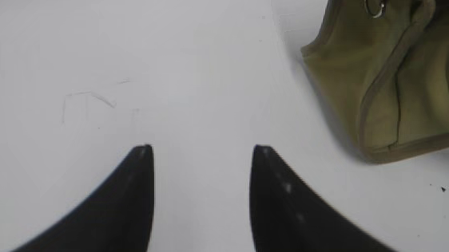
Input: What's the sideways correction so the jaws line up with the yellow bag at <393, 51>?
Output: 15.0 cm to the right.
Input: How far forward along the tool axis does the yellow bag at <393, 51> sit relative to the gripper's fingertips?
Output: 19.1 cm.
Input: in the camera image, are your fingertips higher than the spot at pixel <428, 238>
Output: Yes.
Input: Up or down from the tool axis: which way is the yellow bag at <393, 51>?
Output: Down.
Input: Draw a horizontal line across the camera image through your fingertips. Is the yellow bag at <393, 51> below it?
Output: No.
